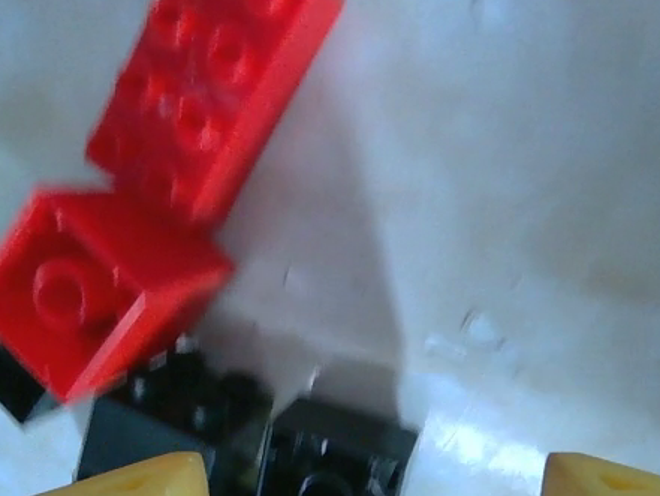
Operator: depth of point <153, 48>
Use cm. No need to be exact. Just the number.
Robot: 13
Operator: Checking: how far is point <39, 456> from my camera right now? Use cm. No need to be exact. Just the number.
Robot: 18
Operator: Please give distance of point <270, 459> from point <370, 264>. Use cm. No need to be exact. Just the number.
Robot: 5
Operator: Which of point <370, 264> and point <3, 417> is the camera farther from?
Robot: point <3, 417>
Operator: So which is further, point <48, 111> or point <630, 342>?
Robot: point <48, 111>
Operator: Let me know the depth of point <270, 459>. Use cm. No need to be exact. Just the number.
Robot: 13
